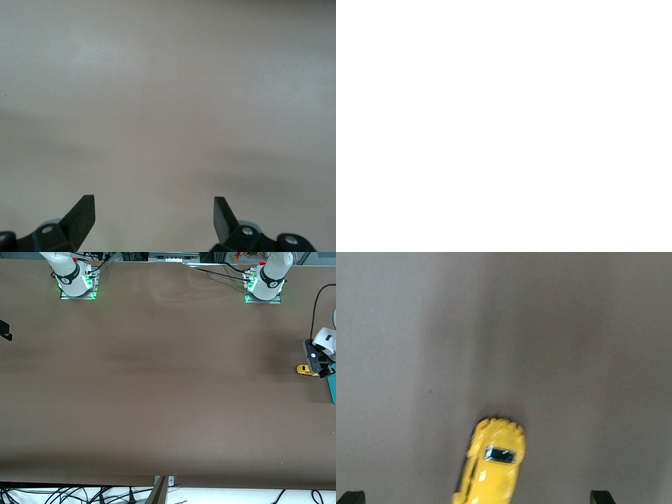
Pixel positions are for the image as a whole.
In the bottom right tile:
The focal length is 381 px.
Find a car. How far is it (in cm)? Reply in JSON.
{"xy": [489, 474], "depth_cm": 30.9}
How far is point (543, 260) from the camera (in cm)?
30.6
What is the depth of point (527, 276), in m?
0.306
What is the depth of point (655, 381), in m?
0.341
